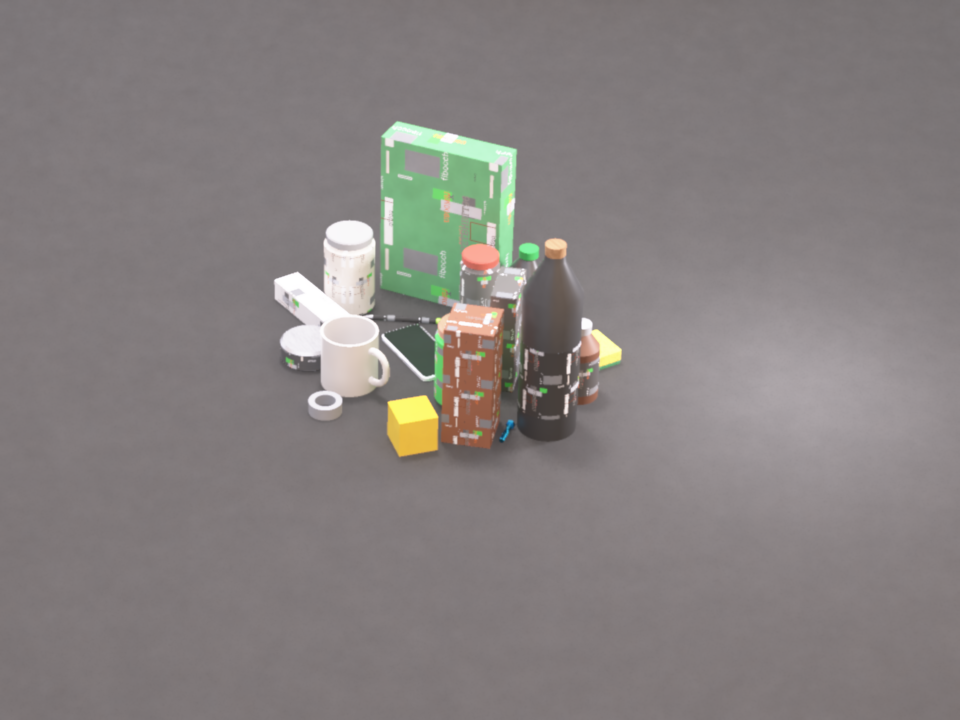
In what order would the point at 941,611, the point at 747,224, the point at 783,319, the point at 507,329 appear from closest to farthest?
the point at 941,611 → the point at 507,329 → the point at 783,319 → the point at 747,224

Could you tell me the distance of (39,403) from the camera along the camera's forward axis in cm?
356.0

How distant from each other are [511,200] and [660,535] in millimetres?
659

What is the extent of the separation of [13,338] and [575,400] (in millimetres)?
890

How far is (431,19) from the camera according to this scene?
15.435 ft

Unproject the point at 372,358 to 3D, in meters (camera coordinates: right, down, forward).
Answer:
(-0.161, -0.002, 3.582)

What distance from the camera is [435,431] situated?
3.470 m

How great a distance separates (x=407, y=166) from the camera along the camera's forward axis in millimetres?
3715

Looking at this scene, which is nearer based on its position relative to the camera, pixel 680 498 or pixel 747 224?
pixel 680 498

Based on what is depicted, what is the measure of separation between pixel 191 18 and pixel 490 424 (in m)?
1.540

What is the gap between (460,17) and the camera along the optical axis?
471.6 cm

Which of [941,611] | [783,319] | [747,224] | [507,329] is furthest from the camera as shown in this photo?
[747,224]

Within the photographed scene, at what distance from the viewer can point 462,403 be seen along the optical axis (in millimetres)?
3461

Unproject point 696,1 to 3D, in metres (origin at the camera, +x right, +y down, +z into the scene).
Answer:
(0.435, -0.721, 4.810)

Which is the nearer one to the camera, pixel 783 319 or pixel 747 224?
pixel 783 319

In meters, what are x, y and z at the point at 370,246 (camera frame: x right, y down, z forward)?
(-0.171, -0.177, 3.734)

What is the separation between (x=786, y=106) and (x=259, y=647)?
178.9cm

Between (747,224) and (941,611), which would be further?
(747,224)

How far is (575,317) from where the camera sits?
3.412 metres

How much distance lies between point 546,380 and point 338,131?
1018mm

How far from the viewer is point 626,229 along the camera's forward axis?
13.254 feet

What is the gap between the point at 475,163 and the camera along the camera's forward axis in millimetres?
3660

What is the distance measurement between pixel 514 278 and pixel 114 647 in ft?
2.830
